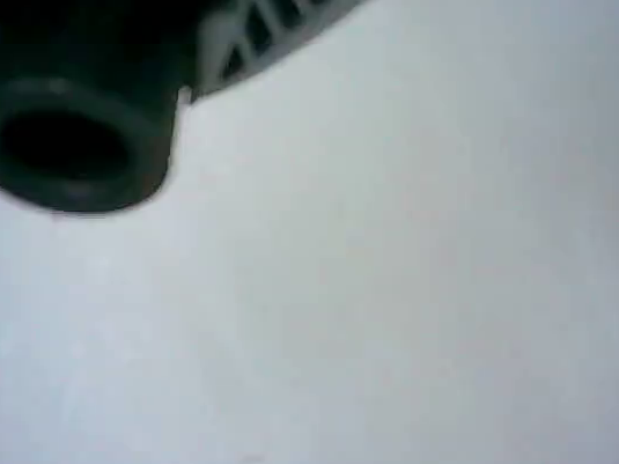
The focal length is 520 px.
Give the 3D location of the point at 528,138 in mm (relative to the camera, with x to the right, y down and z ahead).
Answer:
(89, -38, 221)

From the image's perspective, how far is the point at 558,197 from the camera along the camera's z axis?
221 mm

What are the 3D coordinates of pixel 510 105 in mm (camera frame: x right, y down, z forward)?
(82, -52, 221)

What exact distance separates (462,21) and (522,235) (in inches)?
3.61

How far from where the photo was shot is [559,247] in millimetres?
222

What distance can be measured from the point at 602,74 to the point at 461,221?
0.256ft

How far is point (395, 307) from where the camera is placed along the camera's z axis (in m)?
0.235

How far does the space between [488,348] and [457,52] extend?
0.412 feet

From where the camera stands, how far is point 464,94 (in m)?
0.223

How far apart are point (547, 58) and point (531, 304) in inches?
3.96

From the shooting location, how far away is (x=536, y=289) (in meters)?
0.225

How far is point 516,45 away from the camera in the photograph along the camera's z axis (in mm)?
219

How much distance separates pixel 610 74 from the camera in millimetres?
214

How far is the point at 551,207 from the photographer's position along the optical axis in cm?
22.2
